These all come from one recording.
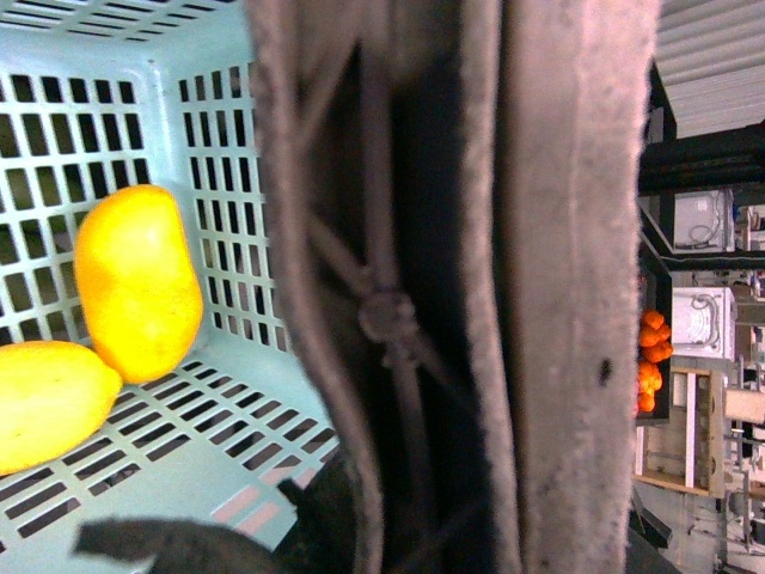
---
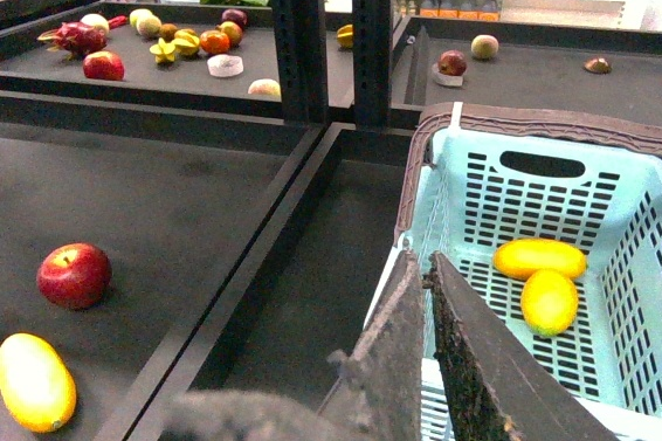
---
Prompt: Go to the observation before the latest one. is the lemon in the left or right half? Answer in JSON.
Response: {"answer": "left"}

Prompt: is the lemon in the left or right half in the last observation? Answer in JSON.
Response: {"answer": "right"}

